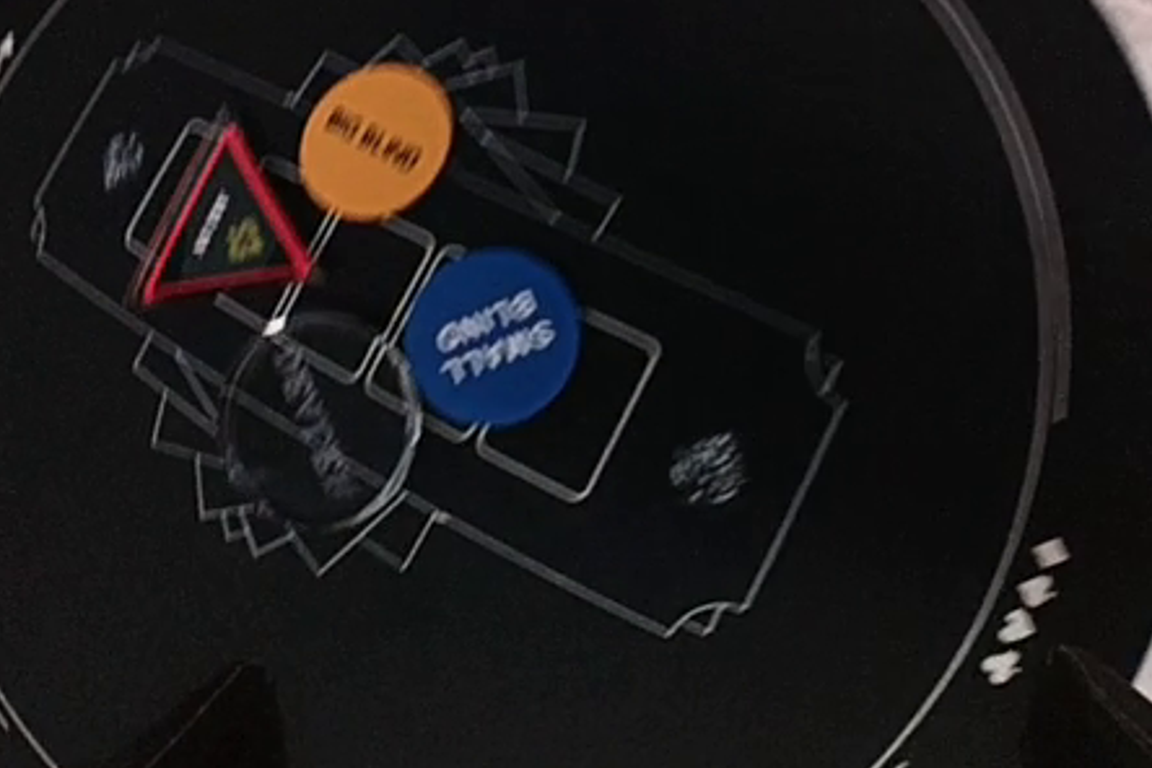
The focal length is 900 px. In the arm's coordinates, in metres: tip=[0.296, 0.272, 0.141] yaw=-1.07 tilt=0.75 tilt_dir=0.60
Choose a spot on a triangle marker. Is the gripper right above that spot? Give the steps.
Triangle marker: pixel (229, 237)
Spot straight below the gripper: (696, 621)
Gap right in the image ≈ -0.141 m
Gap up in the image ≈ 0.108 m
Image right, in the arm's axes = (cos(yaw), sin(yaw)) = (cos(-1.07), sin(-1.07)) = (0.480, -0.877)
Image up, in the arm's axes = (-sin(yaw), cos(yaw)) = (0.877, 0.480)
Move = gap right · image right + gap up · image up = -0.141 · (0.480, -0.877) + 0.108 · (0.877, 0.480) = (0.027, 0.175) m
New position = tip + move = (0.296, 0.272) + (0.027, 0.175) = (0.323, 0.447) m
Length of the move = √(0.027² + 0.175²) = 0.177 m
Lined up (within 0.02 m)? 0.177 ≥ 0.02, so no
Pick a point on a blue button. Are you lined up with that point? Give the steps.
Blue button: pixel (494, 330)
Spot straight below the gripper: (696, 621)
Gap right in the image ≈ -0.054 m
Gap up in the image ≈ 0.077 m
Image right, in the arm's axes = (cos(yaw), sin(yaw)) = (cos(-1.07), sin(-1.07)) = (0.480, -0.877)
Image up, in the arm's axes = (-sin(yaw), cos(yaw)) = (0.877, 0.480)
Move = gap right · image right + gap up · image up = -0.054 · (0.480, -0.877) + 0.077 · (0.877, 0.480) = (0.042, 0.084) m
New position = tip + move = (0.296, 0.272) + (0.042, 0.084) = (0.338, 0.356) m
Length of the move = √(0.042² + 0.084²) = 0.094 m
Lined up (within 0.02 m)? 0.094 ≥ 0.02, so no
